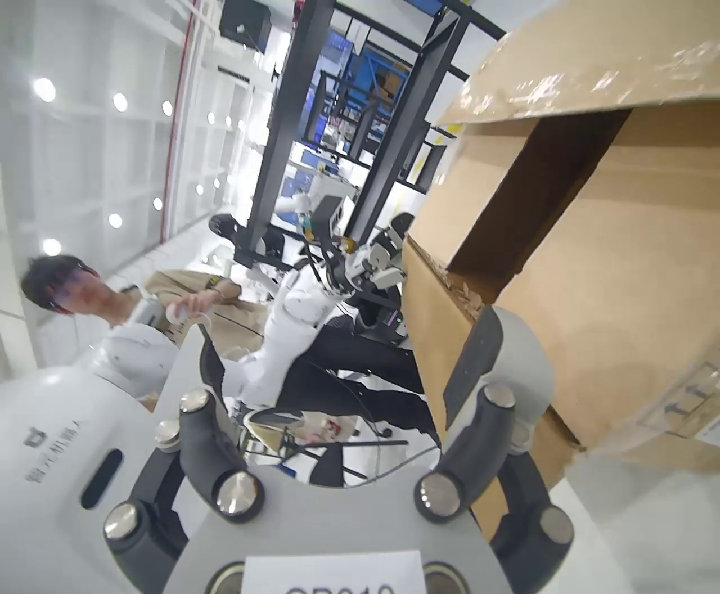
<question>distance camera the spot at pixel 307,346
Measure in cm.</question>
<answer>60.3</answer>
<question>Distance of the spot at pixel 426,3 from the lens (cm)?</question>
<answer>271.4</answer>
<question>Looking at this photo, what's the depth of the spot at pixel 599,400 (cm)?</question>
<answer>11.5</answer>
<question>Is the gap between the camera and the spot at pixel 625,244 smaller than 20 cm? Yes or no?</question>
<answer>Yes</answer>
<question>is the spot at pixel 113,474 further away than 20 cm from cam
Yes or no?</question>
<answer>Yes</answer>
